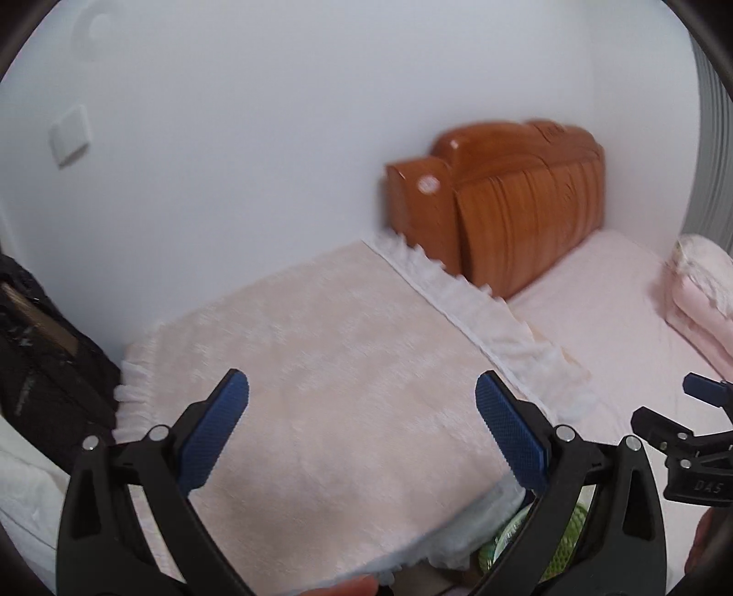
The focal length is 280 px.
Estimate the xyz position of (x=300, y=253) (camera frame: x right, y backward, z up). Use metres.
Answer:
(-0.142, -0.646, 0.107)

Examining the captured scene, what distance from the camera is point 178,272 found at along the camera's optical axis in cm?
51.6

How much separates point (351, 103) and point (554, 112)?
0.923m

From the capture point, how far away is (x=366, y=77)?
0.470 metres

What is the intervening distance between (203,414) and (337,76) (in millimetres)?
616

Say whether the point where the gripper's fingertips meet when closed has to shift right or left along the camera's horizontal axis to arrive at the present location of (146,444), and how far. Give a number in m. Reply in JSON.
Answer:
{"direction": "left", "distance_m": 0.060}

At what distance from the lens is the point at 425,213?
0.609 metres

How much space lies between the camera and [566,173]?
810 mm

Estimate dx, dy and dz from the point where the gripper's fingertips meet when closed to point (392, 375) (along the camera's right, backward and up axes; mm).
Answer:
(44, -263, -74)

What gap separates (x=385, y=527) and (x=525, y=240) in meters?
0.840

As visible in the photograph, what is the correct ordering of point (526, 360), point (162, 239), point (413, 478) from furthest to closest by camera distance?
point (162, 239)
point (526, 360)
point (413, 478)

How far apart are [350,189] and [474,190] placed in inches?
12.36

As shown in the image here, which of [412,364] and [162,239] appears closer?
[412,364]

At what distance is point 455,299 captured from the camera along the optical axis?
482 millimetres

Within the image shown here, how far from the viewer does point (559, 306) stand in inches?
32.34

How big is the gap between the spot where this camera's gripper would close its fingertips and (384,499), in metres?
0.229

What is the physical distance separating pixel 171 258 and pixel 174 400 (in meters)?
0.288

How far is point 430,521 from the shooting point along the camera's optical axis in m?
0.227

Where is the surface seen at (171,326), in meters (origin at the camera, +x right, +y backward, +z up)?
(-0.440, -0.548, -0.063)

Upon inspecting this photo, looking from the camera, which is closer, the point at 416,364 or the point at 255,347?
the point at 416,364

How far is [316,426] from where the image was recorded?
34.5 centimetres

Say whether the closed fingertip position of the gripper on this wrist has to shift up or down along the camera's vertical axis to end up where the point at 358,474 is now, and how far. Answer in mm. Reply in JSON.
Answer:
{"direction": "down", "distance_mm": 171}

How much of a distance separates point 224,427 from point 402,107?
0.691 m

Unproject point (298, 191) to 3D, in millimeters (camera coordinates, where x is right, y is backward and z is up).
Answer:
(-135, -560, 227)

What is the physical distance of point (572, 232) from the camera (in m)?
0.943

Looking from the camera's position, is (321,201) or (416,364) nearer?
(416,364)

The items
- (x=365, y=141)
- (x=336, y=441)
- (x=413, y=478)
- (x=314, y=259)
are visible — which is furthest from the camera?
(x=314, y=259)
